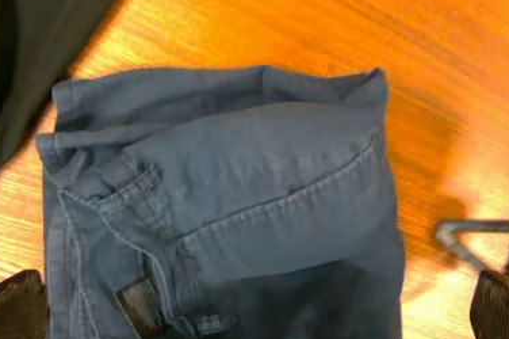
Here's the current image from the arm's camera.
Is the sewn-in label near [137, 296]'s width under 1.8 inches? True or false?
true
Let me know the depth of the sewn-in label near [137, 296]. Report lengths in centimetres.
29.2 centimetres.
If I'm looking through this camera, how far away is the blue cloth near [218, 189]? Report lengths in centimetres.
Around 29.9 centimetres.
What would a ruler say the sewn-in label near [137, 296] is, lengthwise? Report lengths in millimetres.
Roughly 39 millimetres.
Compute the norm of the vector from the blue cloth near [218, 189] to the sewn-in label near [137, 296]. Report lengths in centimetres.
Straight line: 8.9 centimetres.
